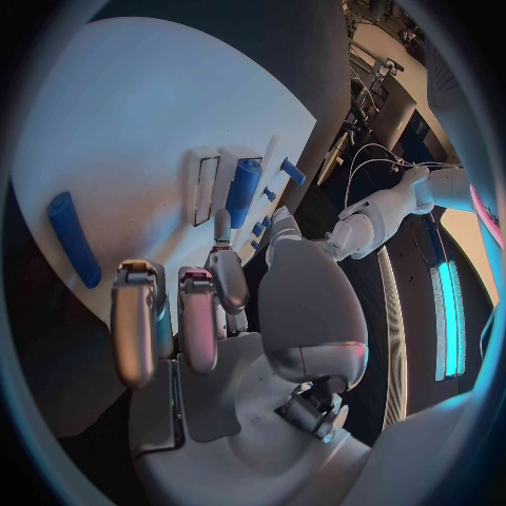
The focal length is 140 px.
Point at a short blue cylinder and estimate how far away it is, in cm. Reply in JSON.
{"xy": [248, 173], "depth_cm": 11.2}
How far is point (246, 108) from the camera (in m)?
0.096
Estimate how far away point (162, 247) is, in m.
0.118
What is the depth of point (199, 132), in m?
0.082
